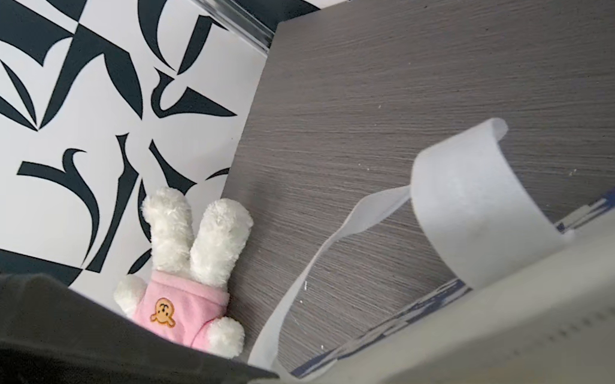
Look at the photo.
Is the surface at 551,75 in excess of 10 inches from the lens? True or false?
true
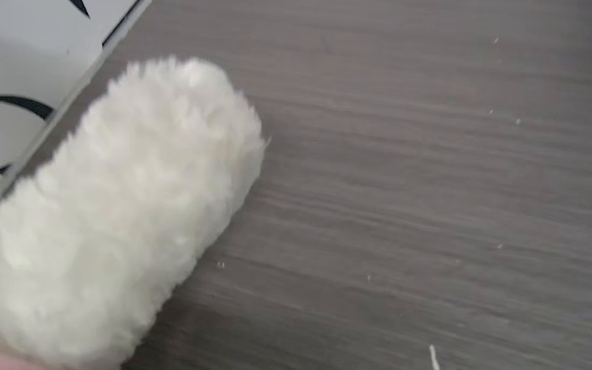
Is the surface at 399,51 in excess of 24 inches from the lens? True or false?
false
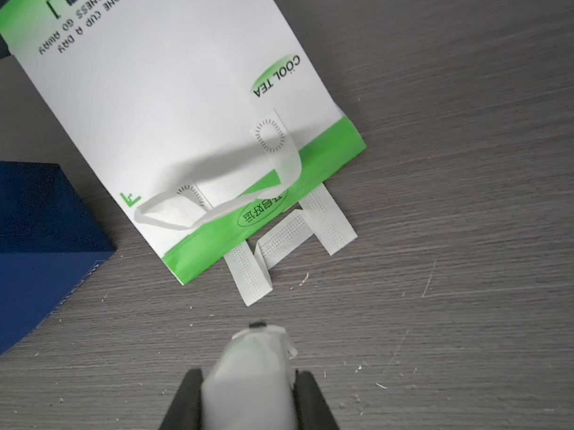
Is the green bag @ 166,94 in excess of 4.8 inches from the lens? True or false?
true
